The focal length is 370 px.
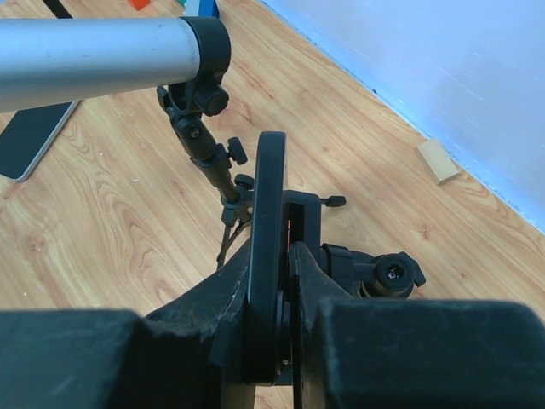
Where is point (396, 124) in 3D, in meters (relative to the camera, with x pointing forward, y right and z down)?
(0.438, 0.152, -0.097)

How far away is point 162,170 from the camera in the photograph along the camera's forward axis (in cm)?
45.7

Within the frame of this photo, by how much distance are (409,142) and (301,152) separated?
0.426ft

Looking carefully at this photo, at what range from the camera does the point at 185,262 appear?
412mm

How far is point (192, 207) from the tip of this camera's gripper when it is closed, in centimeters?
30.1

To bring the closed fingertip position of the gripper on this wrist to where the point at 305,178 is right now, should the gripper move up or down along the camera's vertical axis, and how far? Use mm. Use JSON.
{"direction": "up", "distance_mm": 48}

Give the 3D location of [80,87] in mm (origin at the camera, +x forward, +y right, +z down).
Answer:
(159, -82, -50)

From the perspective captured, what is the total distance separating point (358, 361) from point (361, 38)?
46.1 centimetres

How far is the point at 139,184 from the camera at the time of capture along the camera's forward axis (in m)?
0.454

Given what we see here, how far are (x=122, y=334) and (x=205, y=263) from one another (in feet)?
1.252

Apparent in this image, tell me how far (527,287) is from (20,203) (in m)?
0.588

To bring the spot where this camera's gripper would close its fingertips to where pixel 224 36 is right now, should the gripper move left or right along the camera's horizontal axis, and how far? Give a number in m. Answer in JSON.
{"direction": "left", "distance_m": 0.027}

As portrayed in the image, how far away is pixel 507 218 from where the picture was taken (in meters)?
0.382

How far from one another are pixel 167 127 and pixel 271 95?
14.1cm

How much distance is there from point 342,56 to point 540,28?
257 mm

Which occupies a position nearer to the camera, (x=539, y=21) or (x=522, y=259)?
(x=539, y=21)

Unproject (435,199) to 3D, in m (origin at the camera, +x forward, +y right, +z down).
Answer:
(0.400, 0.183, -0.005)

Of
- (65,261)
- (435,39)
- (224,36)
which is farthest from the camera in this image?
(65,261)

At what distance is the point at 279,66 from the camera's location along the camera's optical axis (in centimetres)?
49.1

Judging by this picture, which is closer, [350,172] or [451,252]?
[451,252]

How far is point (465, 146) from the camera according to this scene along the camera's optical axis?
1.319 ft

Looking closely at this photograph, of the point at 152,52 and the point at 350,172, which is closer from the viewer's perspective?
the point at 152,52

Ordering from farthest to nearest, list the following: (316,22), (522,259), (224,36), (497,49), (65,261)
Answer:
(316,22)
(65,261)
(522,259)
(497,49)
(224,36)

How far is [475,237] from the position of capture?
1.247 feet

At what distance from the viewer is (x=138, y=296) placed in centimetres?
40.5

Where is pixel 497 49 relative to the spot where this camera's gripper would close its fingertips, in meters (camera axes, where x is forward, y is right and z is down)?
(0.140, 0.185, -0.145)

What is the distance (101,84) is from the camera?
16.4 cm
